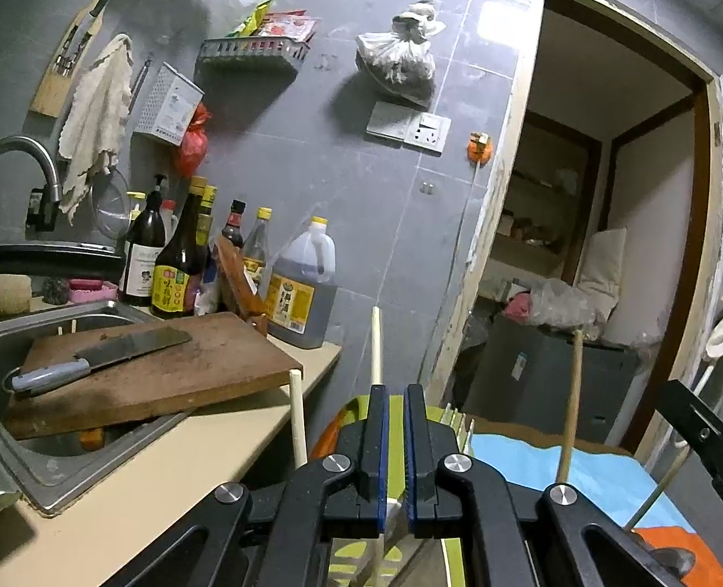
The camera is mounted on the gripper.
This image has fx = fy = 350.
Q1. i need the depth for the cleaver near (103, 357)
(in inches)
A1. 13 in.

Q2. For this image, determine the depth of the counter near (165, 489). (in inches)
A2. 8 in.

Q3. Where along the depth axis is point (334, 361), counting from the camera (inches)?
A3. 27 in.

